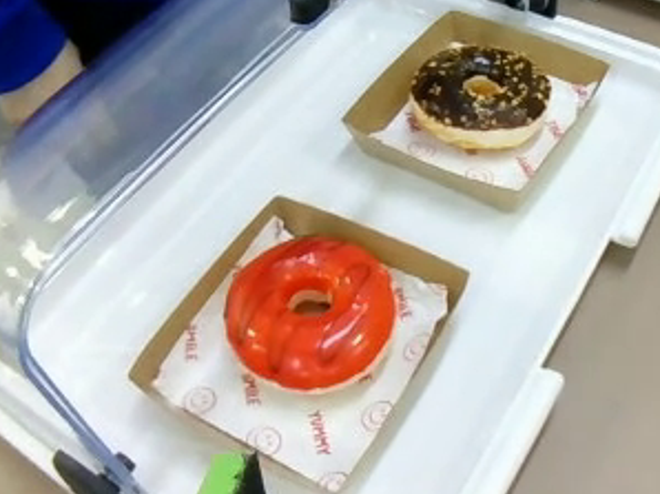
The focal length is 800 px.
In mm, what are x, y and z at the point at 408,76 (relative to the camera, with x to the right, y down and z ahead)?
(53, -118, 547)

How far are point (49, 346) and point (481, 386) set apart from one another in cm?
25.5

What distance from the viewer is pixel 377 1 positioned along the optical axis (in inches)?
24.66

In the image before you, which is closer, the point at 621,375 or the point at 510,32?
the point at 621,375

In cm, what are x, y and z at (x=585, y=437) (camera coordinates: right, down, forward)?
(13.1, 10.0, 39.4)

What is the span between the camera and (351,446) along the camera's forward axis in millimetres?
403

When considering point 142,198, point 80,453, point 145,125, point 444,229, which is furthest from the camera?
point 142,198

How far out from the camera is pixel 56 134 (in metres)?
0.314

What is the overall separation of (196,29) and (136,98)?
0.148 feet

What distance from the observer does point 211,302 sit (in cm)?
46.1

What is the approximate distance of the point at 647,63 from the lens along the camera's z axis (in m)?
0.533

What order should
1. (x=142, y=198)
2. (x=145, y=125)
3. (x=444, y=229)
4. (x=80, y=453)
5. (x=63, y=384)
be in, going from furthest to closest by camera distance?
(x=142, y=198) → (x=444, y=229) → (x=63, y=384) → (x=80, y=453) → (x=145, y=125)

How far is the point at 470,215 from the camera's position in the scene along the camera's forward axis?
48.9cm

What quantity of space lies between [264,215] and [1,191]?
0.631 feet

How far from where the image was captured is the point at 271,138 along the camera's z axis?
1.815 ft

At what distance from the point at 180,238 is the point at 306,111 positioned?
0.134 meters

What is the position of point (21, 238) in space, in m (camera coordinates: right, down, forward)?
(-0.117, -0.003, 0.290)

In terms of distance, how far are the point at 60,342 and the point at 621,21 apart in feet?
1.587

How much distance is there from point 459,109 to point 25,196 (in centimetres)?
29.9

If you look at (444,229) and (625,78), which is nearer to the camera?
(444,229)

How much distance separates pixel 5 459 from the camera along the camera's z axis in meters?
0.434

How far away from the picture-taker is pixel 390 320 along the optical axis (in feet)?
1.390

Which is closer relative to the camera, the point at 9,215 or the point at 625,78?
the point at 9,215
